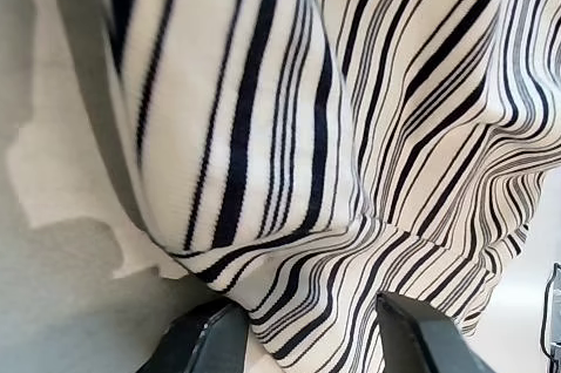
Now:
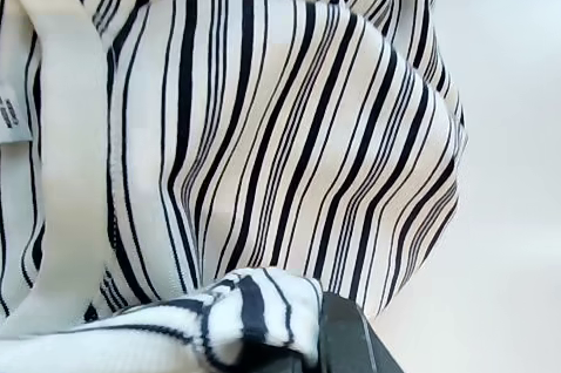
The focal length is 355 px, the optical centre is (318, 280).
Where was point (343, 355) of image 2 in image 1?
on the gripper
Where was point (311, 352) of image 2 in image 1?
moved
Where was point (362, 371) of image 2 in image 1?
on the gripper
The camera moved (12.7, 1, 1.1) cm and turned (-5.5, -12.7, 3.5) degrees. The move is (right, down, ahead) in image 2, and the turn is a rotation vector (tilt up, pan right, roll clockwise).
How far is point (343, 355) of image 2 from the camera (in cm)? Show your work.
Match in image 1: it moves with the camera, so can't triangulate
Depth ≈ 6.5 cm
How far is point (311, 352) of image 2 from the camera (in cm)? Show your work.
Match in image 1: it moved, so can't triangulate
Depth ≈ 6.8 cm
